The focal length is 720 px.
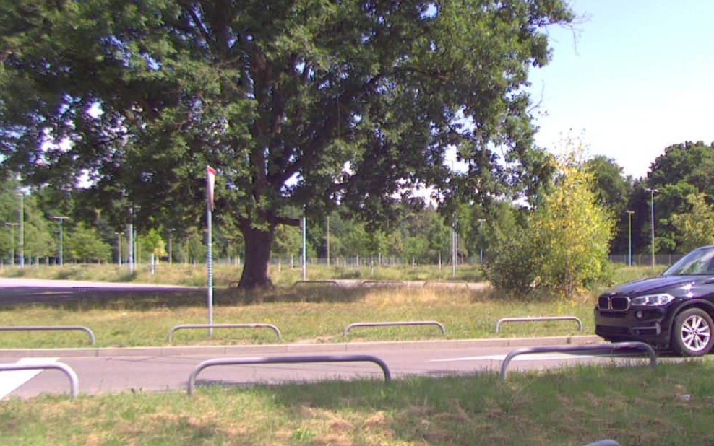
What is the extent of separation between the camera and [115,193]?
101ft

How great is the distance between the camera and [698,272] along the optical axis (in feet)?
35.3

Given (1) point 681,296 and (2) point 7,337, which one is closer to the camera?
(1) point 681,296

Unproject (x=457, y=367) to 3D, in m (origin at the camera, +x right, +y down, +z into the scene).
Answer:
(1.32, 1.82, 9.17)

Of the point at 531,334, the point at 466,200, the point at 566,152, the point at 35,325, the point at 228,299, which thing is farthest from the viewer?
the point at 466,200

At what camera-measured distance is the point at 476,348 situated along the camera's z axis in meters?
11.9

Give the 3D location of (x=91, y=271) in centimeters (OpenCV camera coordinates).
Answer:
(-2166, 395, 6171)

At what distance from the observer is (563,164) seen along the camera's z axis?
2002cm

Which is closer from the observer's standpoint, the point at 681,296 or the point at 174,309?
the point at 681,296

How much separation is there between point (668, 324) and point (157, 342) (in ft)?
27.0

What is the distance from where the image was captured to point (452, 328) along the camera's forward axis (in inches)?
546

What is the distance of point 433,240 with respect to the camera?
7367cm

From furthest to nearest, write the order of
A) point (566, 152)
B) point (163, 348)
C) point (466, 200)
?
point (466, 200)
point (566, 152)
point (163, 348)

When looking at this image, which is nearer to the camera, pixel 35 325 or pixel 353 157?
pixel 35 325

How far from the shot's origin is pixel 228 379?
28.2ft

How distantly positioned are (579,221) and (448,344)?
859 centimetres

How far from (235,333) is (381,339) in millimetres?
2742

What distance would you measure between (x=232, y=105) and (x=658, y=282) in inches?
481

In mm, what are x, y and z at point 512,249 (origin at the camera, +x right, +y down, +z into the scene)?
(4832, 786, 21906)

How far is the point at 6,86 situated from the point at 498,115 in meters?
14.2

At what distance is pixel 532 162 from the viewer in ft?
76.7

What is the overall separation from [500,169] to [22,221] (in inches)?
2470

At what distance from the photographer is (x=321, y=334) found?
43.9 feet
